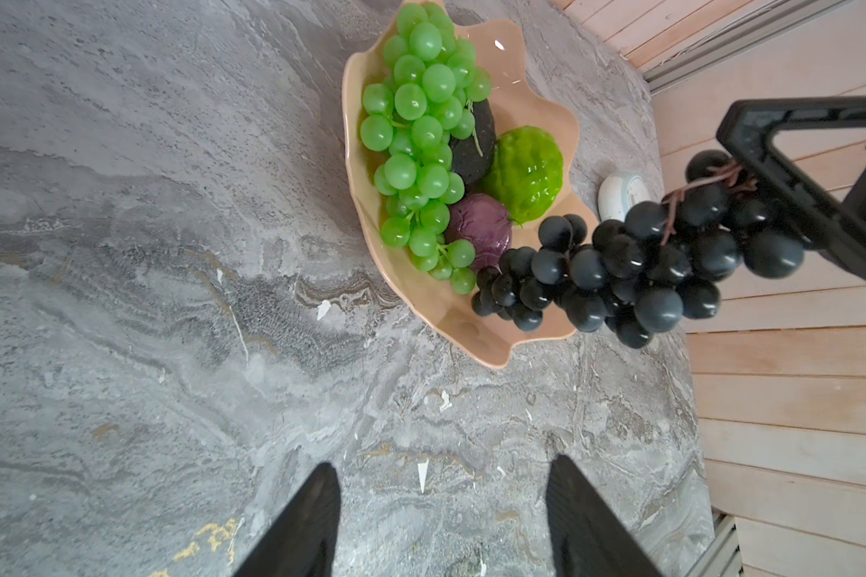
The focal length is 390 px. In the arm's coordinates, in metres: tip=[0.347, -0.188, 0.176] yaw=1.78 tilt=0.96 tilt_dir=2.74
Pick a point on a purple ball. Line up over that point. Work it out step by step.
Purple ball: at (479, 216)
Going straight down, the gripper lands at: (248, 422)
Gap right in the picture ~ 0.123 m
Gap up in the picture ~ 0.122 m
Picture right, in the arm's axes = (cos(yaw), sin(yaw)) = (cos(1.78), sin(1.78)) = (-0.208, 0.978)
Picture up, in the arm's axes = (-sin(yaw), cos(yaw)) = (-0.978, -0.208)
Move = gap right * picture right + gap up * picture up = 0.123 * (-0.208, 0.978) + 0.122 * (-0.978, -0.208) = (-0.145, 0.095) m
Goal = tip + move = (0.347, -0.188) + (-0.145, 0.095) = (0.202, -0.093) m
Length of the move = sqrt((-0.145)**2 + 0.095**2) = 0.173 m
Lined up already (within 0.02 m)? 0.173 >= 0.02, so no
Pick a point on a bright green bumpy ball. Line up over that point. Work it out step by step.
Bright green bumpy ball: at (522, 182)
Going straight down, the gripper lands at: (248, 422)
Gap right in the picture ~ 0.154 m
Gap up in the picture ~ 0.151 m
Picture right, in the arm's axes = (cos(yaw), sin(yaw)) = (cos(1.78), sin(1.78)) = (-0.208, 0.978)
Picture up, in the arm's axes = (-sin(yaw), cos(yaw)) = (-0.978, -0.208)
Move = gap right * picture right + gap up * picture up = 0.154 * (-0.208, 0.978) + 0.151 * (-0.978, -0.208) = (-0.180, 0.119) m
Goal = tip + move = (0.347, -0.188) + (-0.180, 0.119) = (0.167, -0.069) m
Length of the move = sqrt((-0.180)**2 + 0.119**2) = 0.216 m
Lined up already (within 0.02 m)? 0.216 >= 0.02, so no
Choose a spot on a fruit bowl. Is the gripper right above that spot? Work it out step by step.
Fruit bowl: at (487, 338)
Going straight down, the gripper lands at: (248, 422)
Gap right in the picture ~ 0.136 m
Gap up in the picture ~ 0.045 m
Picture right, in the arm's axes = (cos(yaw), sin(yaw)) = (cos(1.78), sin(1.78)) = (-0.208, 0.978)
Picture up, in the arm's axes = (-sin(yaw), cos(yaw)) = (-0.978, -0.208)
Move = gap right * picture right + gap up * picture up = 0.136 * (-0.208, 0.978) + 0.045 * (-0.978, -0.208) = (-0.072, 0.124) m
Goal = tip + move = (0.347, -0.188) + (-0.072, 0.124) = (0.275, -0.064) m
Length of the move = sqrt((-0.072)**2 + 0.124**2) = 0.143 m
Lined up (within 0.02 m)? 0.143 >= 0.02, so no
